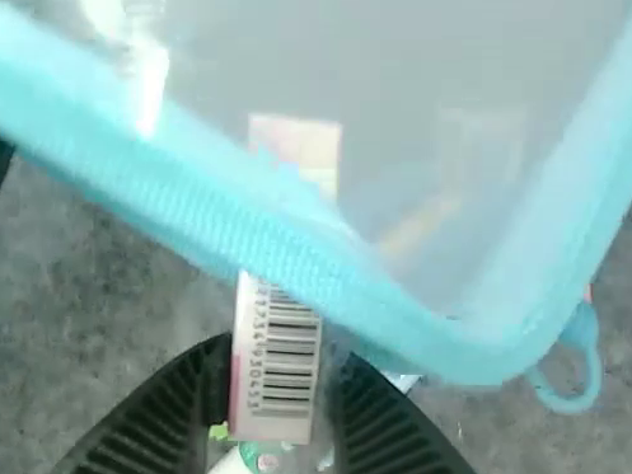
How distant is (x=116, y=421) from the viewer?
9.4 cm

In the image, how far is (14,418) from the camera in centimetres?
22.8

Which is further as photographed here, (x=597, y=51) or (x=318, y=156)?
(x=597, y=51)

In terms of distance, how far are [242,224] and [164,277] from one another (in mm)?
119

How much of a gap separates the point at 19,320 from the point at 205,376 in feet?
0.457

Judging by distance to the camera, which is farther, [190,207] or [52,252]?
[52,252]

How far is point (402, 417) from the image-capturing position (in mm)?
100

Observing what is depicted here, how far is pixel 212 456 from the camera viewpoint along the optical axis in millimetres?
233

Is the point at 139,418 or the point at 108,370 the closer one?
the point at 139,418

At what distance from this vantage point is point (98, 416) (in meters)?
0.228

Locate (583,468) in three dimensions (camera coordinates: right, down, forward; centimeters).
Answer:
(11.0, 9.6, 23.5)

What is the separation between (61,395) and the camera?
0.737 feet

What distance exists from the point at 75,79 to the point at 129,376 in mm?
150

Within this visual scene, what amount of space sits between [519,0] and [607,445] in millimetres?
174

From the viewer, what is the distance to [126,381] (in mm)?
223

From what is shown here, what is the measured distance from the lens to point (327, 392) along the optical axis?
11.4 centimetres

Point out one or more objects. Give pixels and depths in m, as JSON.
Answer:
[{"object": "barcode", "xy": [277, 372], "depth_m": 0.111}]

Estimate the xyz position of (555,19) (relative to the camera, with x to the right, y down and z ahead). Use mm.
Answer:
(74, -67, 182)
